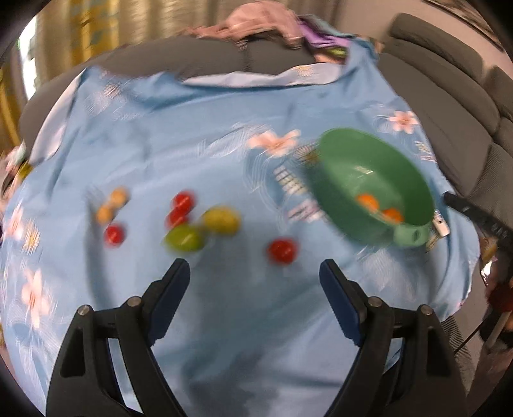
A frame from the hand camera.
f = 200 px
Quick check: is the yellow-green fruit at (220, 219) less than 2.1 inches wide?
Yes

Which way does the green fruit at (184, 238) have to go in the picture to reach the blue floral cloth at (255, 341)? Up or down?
down

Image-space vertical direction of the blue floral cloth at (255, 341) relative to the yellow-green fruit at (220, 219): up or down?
down

